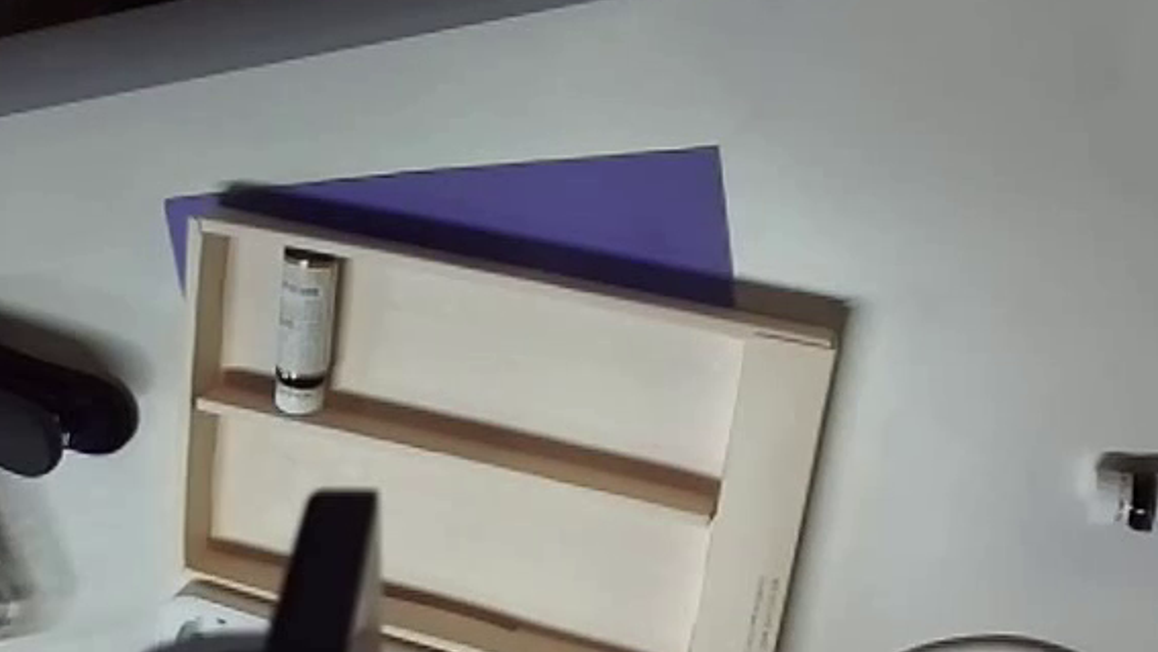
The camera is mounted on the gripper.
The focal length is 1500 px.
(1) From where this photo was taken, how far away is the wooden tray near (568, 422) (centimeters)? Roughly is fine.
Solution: I'd estimate 66 cm.
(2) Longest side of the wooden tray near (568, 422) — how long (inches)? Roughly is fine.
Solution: It's 11 in long.
